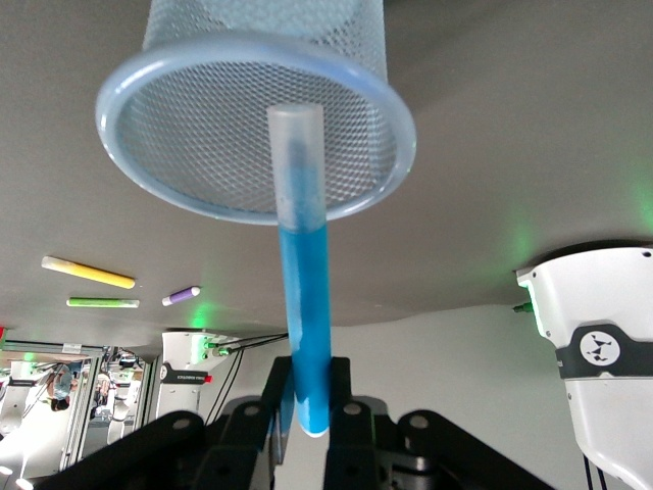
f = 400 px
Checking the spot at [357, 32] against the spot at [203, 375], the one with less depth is the spot at [357, 32].
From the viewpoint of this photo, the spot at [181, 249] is 48.4 cm away.
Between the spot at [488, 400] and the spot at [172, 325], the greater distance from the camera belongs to the spot at [172, 325].
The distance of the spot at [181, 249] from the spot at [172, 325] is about 65.6 cm.
